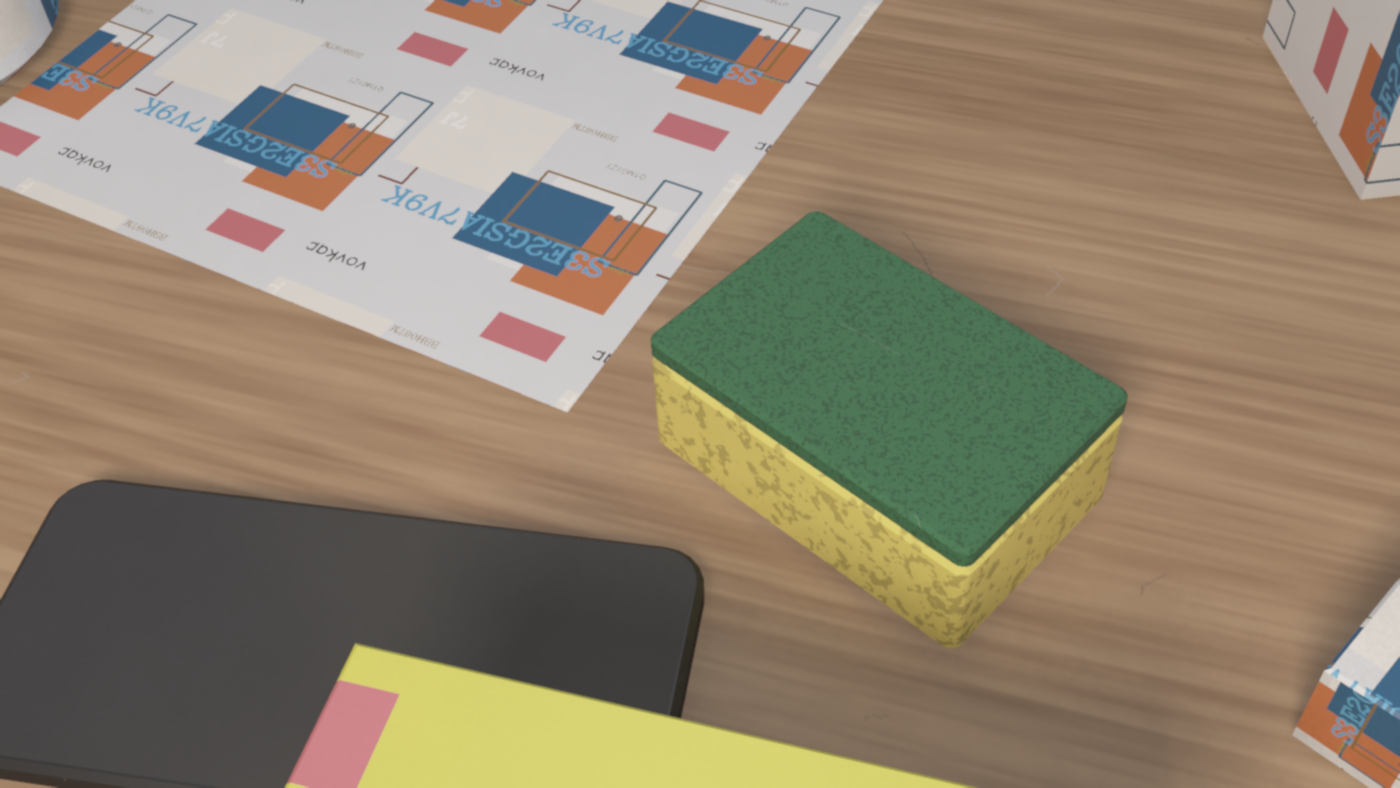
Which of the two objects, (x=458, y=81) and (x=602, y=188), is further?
(x=458, y=81)

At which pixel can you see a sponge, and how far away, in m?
[886,422], 0.325 m

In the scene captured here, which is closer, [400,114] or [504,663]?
[504,663]

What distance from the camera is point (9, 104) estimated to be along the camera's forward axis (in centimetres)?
46.3

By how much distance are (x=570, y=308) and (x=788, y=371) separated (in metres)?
0.09

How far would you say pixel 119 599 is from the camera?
33.6 cm

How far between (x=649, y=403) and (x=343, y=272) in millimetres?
93

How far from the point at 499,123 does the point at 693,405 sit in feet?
0.47

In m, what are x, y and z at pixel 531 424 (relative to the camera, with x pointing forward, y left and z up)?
(0.376, 0.040, -0.007)

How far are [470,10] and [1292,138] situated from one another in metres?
0.24

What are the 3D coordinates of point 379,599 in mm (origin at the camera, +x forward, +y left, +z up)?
(334, 68, -43)

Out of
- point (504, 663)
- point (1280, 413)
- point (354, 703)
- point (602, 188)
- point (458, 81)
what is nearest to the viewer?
point (354, 703)

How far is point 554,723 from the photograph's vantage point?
24.0cm

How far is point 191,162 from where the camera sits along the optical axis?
44.3 centimetres

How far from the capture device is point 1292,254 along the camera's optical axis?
40.4 centimetres

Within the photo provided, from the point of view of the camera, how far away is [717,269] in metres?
0.41

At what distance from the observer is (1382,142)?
401mm

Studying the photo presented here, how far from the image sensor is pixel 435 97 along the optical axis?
1.504ft
